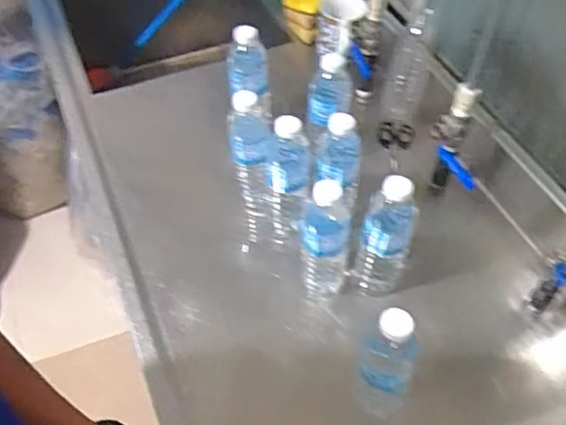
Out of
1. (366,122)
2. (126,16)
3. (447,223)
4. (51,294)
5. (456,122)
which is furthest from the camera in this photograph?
(51,294)

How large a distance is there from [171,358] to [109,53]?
1.052m

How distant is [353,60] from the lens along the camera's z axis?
0.972 metres

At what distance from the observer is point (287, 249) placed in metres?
0.878

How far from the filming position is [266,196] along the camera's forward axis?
0.852m

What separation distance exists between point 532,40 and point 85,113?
782 mm

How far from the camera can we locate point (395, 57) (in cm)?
96.4

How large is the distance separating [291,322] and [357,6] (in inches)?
24.68

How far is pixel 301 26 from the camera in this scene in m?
1.146

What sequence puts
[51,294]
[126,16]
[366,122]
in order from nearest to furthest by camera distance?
1. [366,122]
2. [126,16]
3. [51,294]

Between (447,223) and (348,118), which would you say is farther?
(447,223)

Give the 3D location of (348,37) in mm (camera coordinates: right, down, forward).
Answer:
(118, -316, 1048)

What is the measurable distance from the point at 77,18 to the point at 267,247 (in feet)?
3.274

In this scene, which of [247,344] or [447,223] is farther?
[447,223]

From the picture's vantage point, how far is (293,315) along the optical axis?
0.798m

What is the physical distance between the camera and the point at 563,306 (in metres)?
0.797

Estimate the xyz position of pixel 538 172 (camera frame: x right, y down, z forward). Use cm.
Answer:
(37.8, -5.9, 86.1)

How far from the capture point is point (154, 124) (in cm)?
106.0

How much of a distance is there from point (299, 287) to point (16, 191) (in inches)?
49.24

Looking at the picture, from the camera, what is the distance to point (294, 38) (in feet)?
3.833

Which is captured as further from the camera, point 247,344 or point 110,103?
point 110,103

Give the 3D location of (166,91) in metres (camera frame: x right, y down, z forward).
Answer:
(-0.213, -0.221, 1.053)

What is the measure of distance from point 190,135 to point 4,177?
3.061ft
